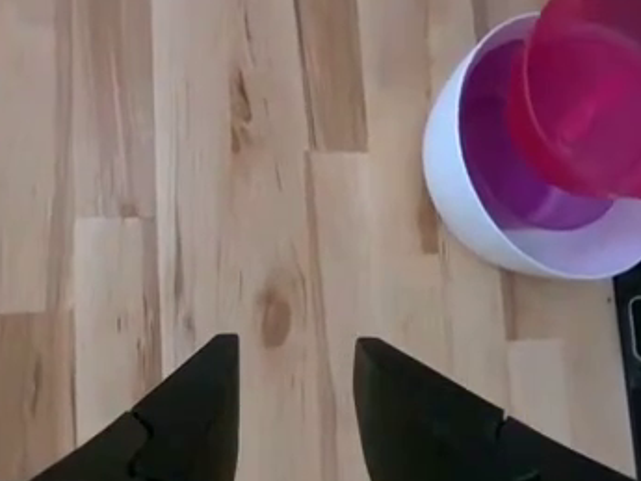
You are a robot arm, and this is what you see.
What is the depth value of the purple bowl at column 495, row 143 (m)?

I'd say 0.407 m.

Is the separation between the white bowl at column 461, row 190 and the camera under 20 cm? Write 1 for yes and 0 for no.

0

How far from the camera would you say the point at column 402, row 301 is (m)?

Estimated at 0.375 m.

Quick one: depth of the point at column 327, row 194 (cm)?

Close to 36.8 cm.

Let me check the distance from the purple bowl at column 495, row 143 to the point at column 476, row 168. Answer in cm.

About 1.9 cm.

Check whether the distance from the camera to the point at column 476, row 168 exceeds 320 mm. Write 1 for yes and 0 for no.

1

